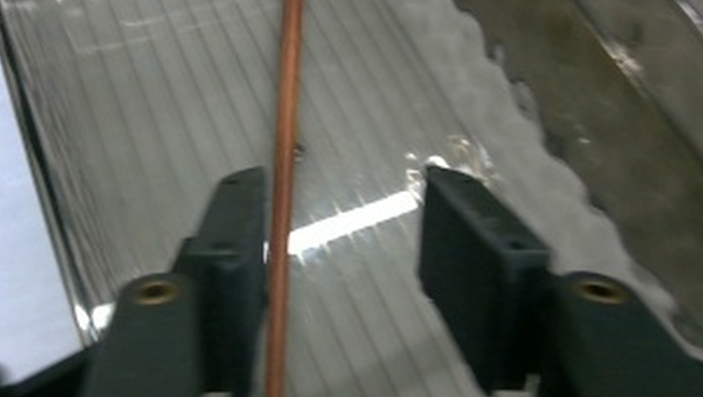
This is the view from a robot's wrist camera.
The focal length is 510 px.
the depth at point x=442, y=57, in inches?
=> About 8.5 in.
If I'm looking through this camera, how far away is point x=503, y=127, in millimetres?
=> About 213 mm.
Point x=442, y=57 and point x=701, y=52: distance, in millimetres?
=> About 89 mm.
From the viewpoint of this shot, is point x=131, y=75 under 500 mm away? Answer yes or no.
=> Yes.
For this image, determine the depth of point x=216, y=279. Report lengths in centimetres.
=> About 7.3 cm.
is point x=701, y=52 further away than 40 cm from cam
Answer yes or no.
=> No.
